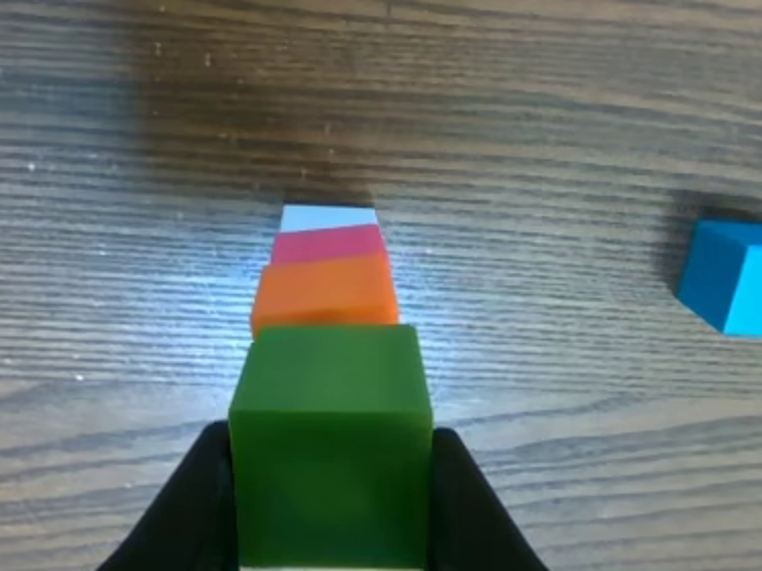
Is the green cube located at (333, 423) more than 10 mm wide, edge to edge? Yes
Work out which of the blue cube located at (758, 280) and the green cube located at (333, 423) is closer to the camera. The green cube
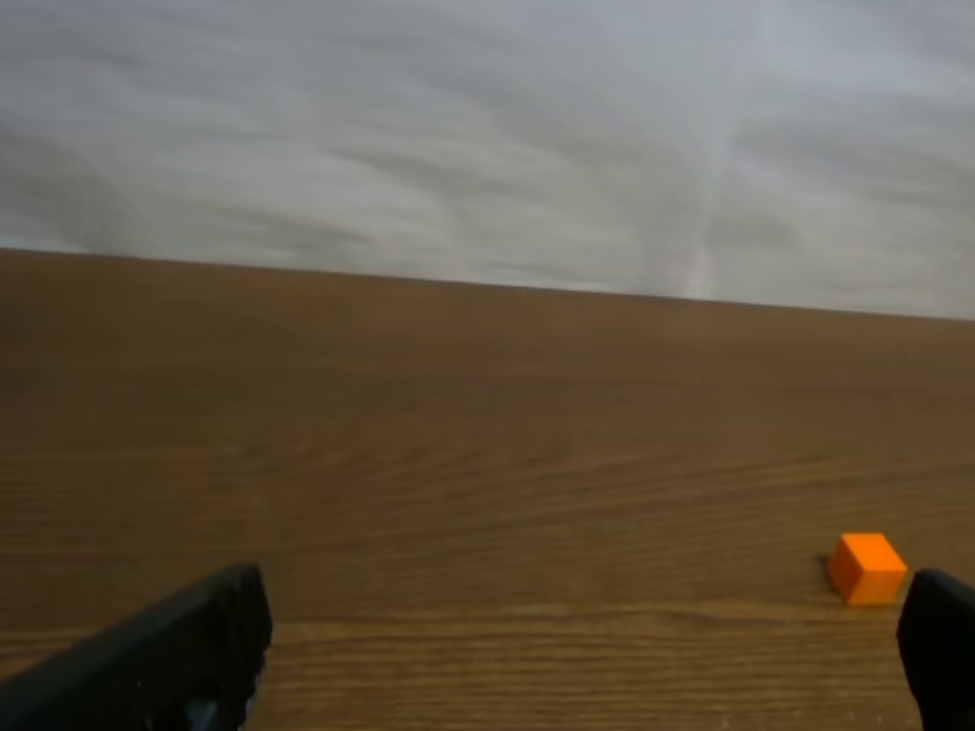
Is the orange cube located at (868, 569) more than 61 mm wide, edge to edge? No
